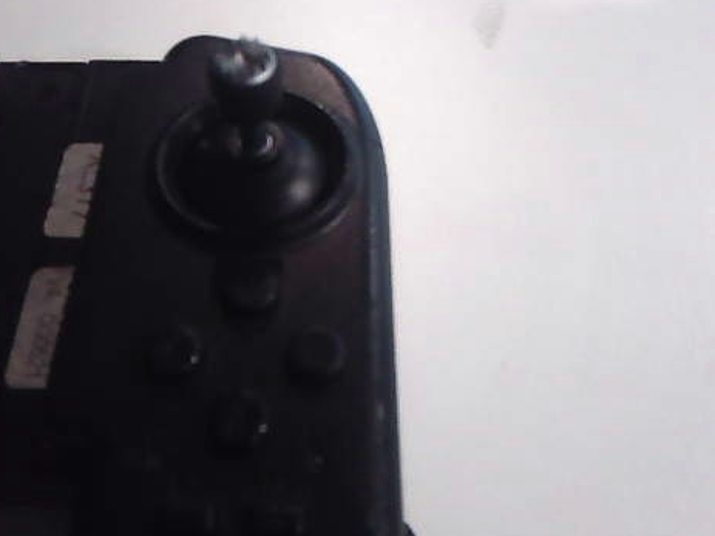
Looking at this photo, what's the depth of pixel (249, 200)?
approx. 3.9in
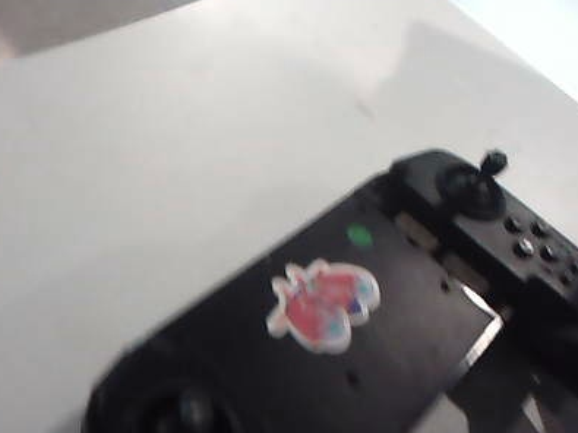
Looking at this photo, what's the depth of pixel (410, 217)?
approx. 11.2in
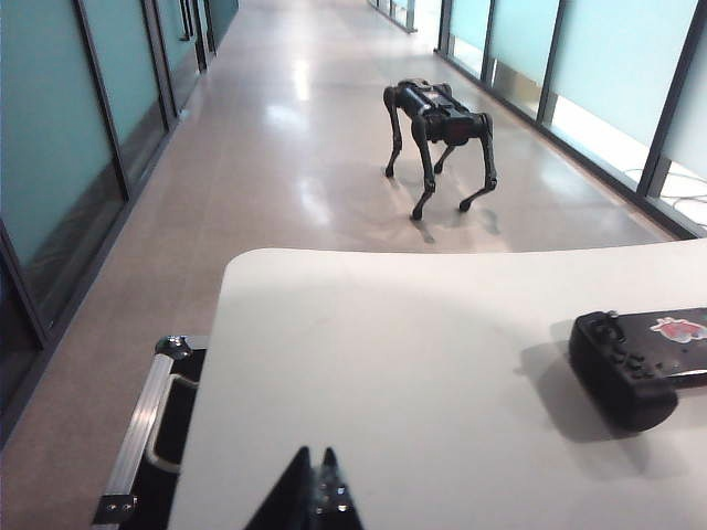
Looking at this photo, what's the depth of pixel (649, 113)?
approx. 85.7in
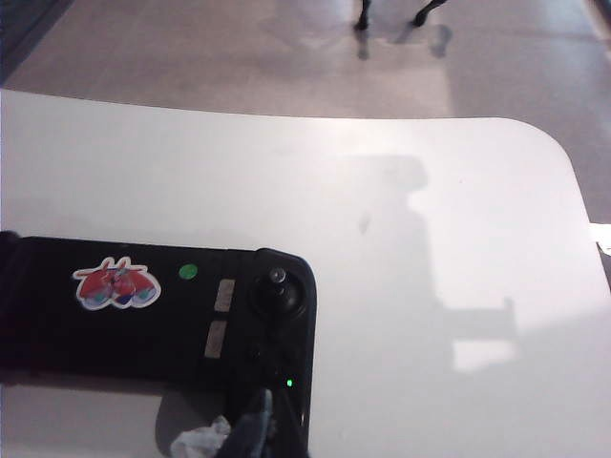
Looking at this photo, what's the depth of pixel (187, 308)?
approx. 9.2in
